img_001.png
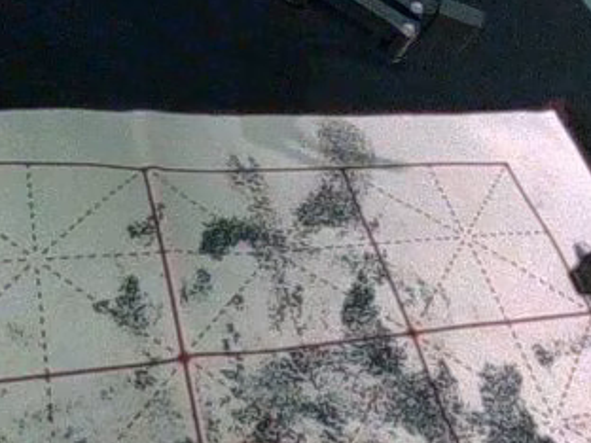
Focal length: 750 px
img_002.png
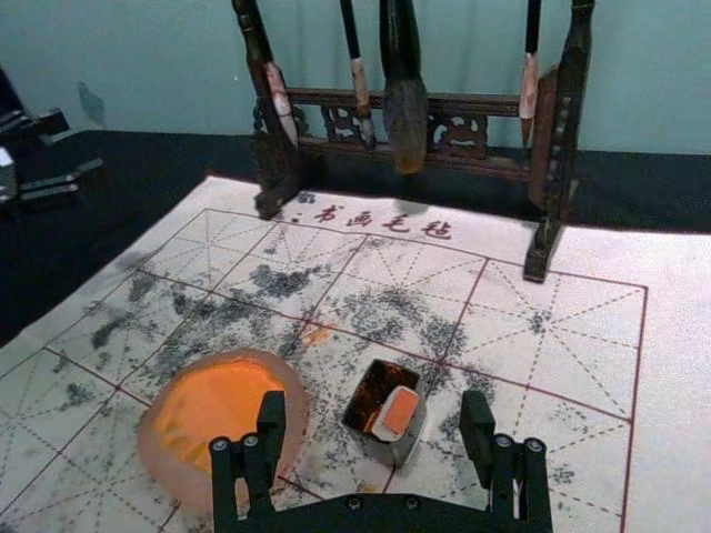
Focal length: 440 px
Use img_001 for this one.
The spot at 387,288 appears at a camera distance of 0.328m.
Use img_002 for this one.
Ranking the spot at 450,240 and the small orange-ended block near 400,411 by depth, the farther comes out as the spot at 450,240.
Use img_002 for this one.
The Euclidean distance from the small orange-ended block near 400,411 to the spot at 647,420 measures 0.135m.
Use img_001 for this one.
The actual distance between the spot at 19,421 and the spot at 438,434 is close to 0.154m.
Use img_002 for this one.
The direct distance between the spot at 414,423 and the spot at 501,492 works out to 0.098m.
